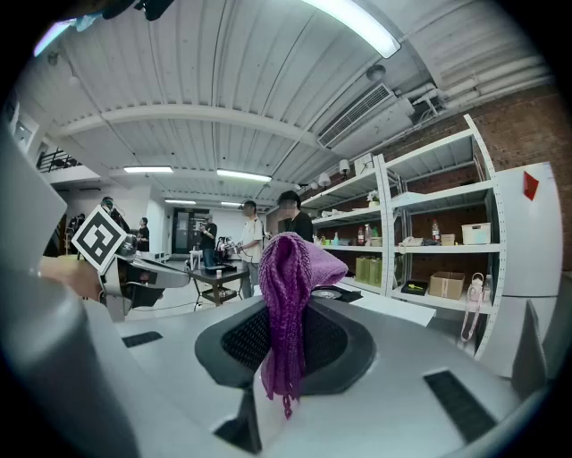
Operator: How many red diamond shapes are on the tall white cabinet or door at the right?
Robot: There is one red diamond shape on it.
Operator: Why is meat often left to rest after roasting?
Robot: Resting lets the juices settle so the meat stays moist when it is cut.
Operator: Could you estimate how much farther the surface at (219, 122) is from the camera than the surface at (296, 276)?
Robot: 1.61 m.
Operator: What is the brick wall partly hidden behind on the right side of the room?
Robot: White metal shelving
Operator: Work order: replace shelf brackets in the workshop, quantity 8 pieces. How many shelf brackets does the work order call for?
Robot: The work order calls for 8 pieces.
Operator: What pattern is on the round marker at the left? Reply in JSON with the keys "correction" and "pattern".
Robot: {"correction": "The marker is square, not round.", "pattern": "black and white blocks"}
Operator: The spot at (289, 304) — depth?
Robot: 0.08 m.
